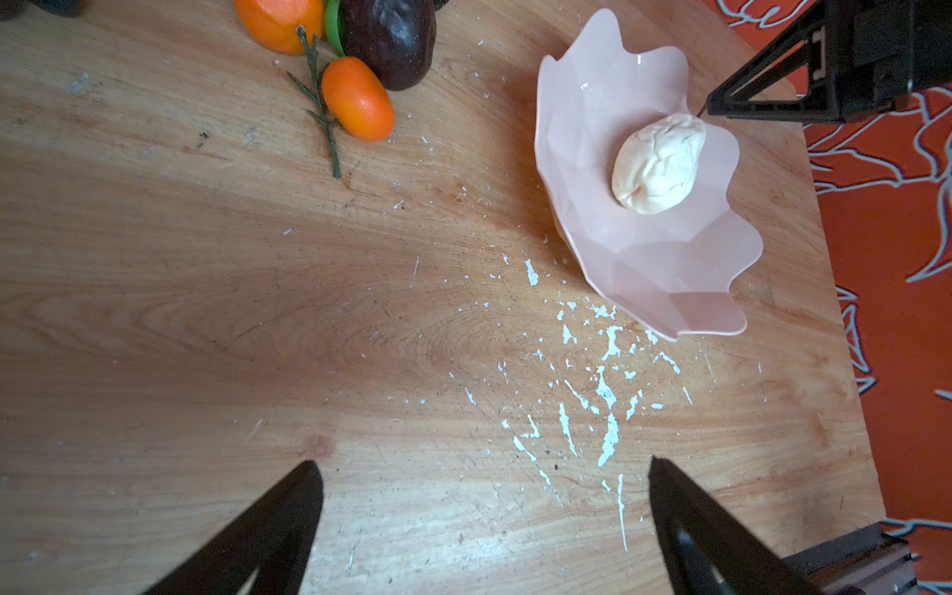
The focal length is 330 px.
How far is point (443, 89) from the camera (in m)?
0.256
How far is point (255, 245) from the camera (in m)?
0.178
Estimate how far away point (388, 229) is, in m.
0.215
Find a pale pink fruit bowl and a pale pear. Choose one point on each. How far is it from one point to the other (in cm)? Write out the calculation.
Pale pink fruit bowl: pixel (659, 304), depth ≈ 27.6 cm
Pale pear: pixel (657, 163), depth ≈ 26.9 cm
Offset in the image plane ≈ 10.6 cm
Depth offset = 27.6 − 26.9 = 0.7 cm
Straight-line distance = √(offset in the image plane² + depth offset²) = √(10.6² + 0.7²) = 10.6 cm
